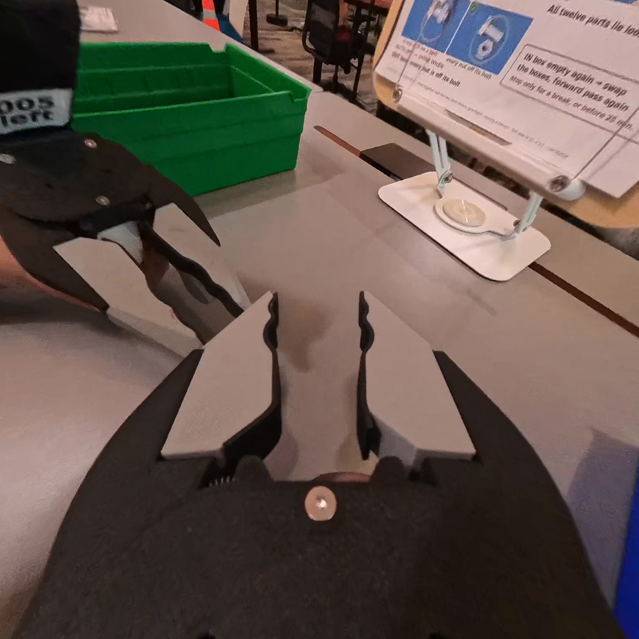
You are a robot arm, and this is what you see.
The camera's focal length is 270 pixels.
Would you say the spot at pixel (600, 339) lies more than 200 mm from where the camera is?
Yep

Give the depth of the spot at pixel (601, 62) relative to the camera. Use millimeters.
~197 mm

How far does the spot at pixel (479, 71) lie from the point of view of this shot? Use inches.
~9.8 in

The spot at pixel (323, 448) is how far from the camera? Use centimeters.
~19.6 cm

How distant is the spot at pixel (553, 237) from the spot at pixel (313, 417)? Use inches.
~17.9 in

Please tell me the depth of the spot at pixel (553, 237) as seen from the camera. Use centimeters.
~40.5 cm

